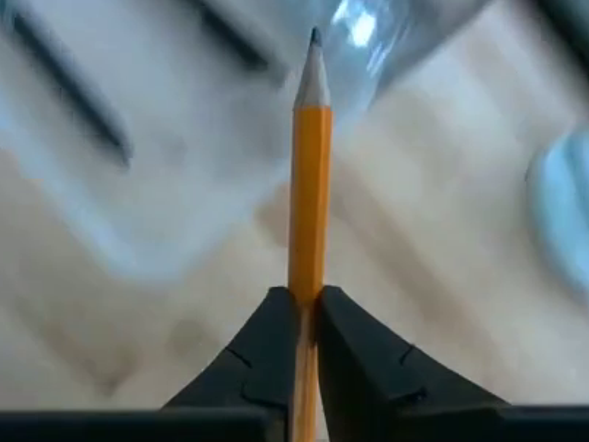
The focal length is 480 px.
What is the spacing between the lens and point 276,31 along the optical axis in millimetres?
212

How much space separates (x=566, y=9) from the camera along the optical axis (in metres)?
0.329

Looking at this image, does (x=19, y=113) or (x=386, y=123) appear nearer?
(x=19, y=113)

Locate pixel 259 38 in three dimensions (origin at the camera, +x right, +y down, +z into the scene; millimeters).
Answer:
(-16, -79, 208)

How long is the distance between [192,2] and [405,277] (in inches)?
6.17

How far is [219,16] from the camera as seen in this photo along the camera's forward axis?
20.4cm

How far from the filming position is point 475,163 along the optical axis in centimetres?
27.3

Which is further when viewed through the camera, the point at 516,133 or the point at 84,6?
the point at 516,133

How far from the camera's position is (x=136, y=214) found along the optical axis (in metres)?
0.172

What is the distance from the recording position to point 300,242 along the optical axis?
0.097m

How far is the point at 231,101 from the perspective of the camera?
0.660 ft

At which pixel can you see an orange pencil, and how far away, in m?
(310,161), 0.093 m

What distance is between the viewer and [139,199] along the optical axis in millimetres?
174

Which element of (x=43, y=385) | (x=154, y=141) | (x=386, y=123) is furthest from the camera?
(x=386, y=123)

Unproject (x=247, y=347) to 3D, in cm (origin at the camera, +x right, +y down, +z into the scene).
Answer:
(-0.7, 2.0, 7.4)

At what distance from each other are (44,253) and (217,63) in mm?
104

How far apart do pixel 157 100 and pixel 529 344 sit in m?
0.226

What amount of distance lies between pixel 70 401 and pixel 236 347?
108 mm
